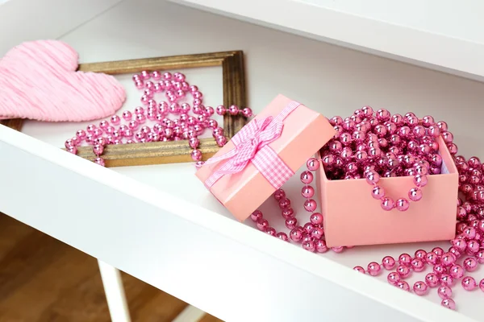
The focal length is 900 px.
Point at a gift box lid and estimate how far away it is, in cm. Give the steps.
Position in the image: (264, 154)
Endpoints: (215, 196), (317, 113)
Size in the image = √((317 - 215)² + (196 - 113)²) = 132 px
Real size ≈ 8.6 cm
Distance = focal length · real size / size in the image = 900 · 8.6 / 132 = 58.6 cm
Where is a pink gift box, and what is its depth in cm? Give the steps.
Position in the image: (394, 223)
Endpoints: (324, 215), (456, 199)
Size in the image = √((456 - 324)² + (215 - 199)²) = 133 px
Real size ≈ 8.5 cm
Distance = focal length · real size / size in the image = 900 · 8.5 / 133 = 57.5 cm
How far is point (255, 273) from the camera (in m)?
0.498
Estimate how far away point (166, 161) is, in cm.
67.3
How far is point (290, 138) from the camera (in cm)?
58.3
